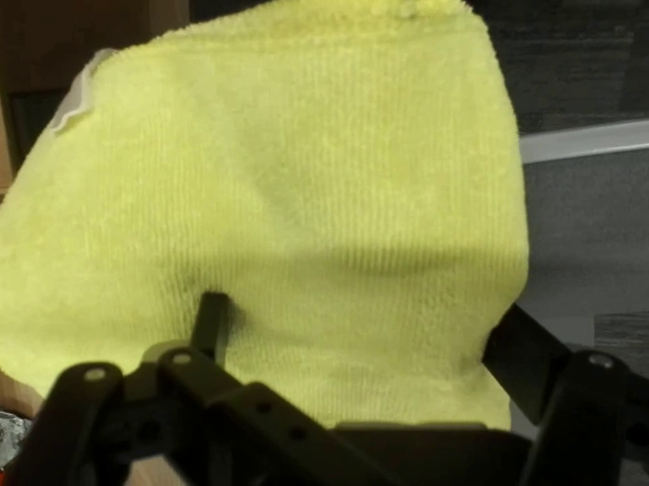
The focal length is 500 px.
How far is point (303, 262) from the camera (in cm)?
13.9
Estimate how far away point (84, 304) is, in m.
0.153
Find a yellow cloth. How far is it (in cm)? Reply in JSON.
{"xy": [282, 171], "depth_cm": 13.6}
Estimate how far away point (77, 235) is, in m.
0.148
